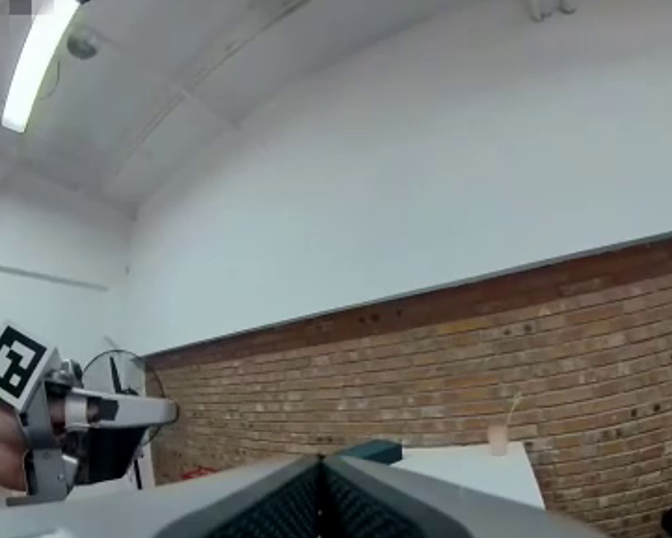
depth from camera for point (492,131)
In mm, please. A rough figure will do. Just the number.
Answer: 1152
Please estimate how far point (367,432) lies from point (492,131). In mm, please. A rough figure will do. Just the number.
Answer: 1496
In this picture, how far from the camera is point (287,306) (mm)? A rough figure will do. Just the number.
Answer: 1426
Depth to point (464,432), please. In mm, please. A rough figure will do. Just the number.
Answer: 987
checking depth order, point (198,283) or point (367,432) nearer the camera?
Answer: point (367,432)
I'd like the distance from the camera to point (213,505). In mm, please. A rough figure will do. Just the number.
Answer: 54
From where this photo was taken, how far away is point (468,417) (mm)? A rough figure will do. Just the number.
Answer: 1000
